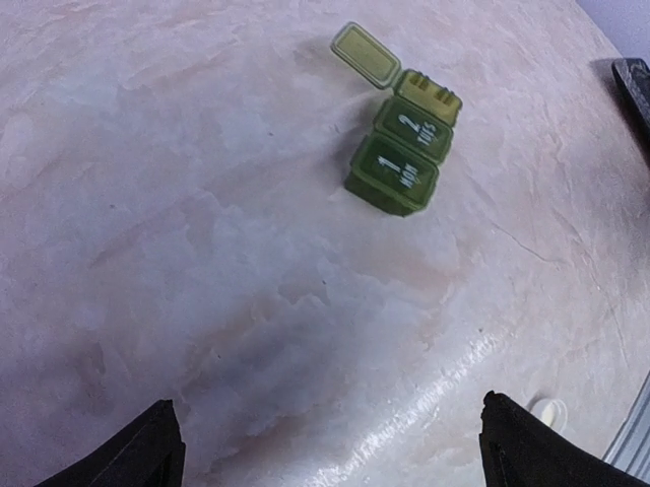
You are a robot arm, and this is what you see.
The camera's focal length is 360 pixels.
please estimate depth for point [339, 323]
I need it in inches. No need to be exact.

I'd say 7in.

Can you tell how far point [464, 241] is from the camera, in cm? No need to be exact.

About 19cm from the camera.

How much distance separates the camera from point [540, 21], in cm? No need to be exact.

The camera is 31cm from point [540, 21].

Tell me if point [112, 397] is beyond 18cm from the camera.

No

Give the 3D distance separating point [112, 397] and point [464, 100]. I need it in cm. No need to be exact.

Roughly 27cm.

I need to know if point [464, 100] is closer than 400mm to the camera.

Yes

